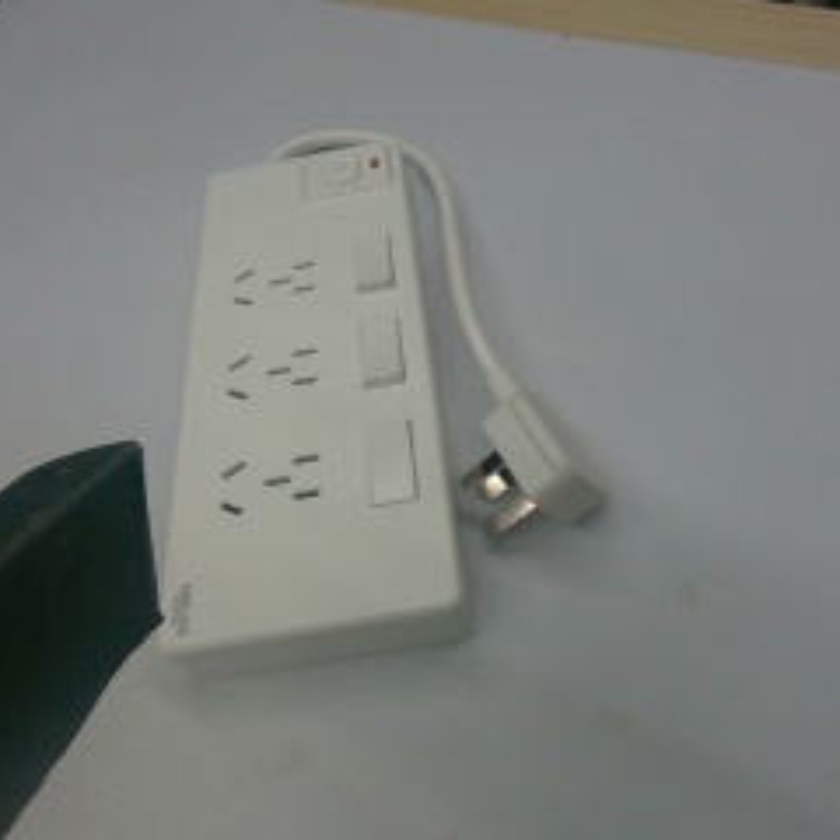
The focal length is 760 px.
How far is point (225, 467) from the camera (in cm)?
24.0
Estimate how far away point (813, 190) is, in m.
0.310
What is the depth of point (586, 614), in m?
0.221
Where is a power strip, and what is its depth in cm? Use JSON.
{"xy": [313, 551], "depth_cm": 21.8}
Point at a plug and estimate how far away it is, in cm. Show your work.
Position in the image: (533, 477)
Edges: (483, 423), (551, 516)
Apparent size = √((551 - 483)² + (516 - 423)²) = 115 px
Real size ≈ 3.4 cm
Depth = focal length · real size / apparent size = 760 · 3.4 / 115 = 22.5 cm
